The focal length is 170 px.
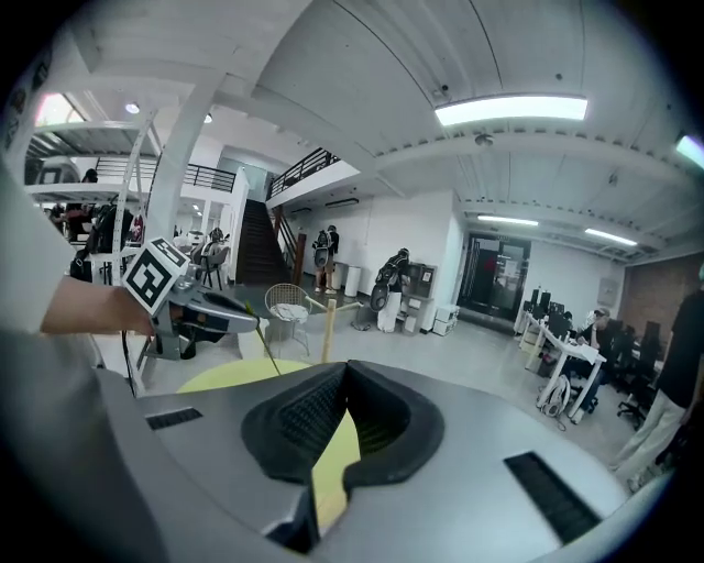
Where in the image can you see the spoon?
(266, 348)

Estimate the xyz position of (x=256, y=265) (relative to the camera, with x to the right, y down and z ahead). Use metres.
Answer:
(-2.293, -0.334, 3.745)

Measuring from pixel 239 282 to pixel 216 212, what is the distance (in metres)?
5.714

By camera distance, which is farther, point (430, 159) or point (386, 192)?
point (386, 192)

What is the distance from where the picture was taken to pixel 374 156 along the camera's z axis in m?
2.348

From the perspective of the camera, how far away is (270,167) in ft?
21.535

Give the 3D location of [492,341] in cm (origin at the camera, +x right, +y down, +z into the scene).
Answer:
(308.9, 136.1, 285.6)

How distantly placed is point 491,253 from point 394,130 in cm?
448.9

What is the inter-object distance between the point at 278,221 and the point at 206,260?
12.445ft

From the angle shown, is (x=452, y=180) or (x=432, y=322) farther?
(x=432, y=322)

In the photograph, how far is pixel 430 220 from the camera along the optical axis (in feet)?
9.795

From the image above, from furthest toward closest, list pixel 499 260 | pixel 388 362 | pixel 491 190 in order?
pixel 499 260
pixel 491 190
pixel 388 362

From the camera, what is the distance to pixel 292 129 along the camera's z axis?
1.565m

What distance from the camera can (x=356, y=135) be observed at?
75.08 inches

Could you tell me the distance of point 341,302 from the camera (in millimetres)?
3286

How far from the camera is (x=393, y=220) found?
3.538 meters

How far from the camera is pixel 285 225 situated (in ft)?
16.248

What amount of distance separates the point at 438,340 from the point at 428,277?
117.9cm
